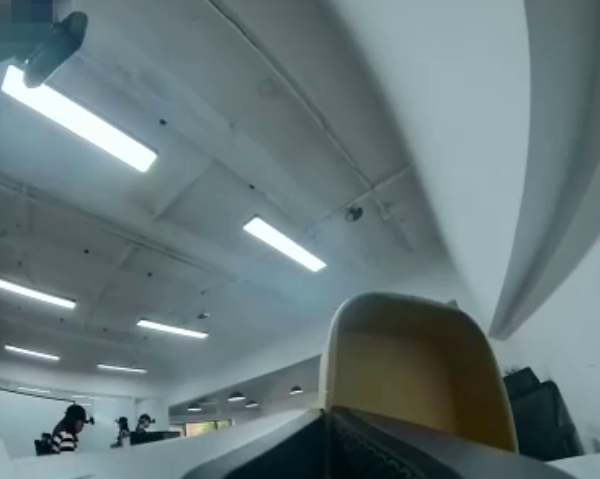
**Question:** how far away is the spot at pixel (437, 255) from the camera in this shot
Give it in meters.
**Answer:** The spot at pixel (437, 255) sits about 3.43 m away.

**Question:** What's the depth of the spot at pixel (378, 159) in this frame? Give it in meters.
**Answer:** Maybe 2.39 m.

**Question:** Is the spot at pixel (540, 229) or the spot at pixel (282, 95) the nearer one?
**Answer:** That would be the spot at pixel (540, 229).

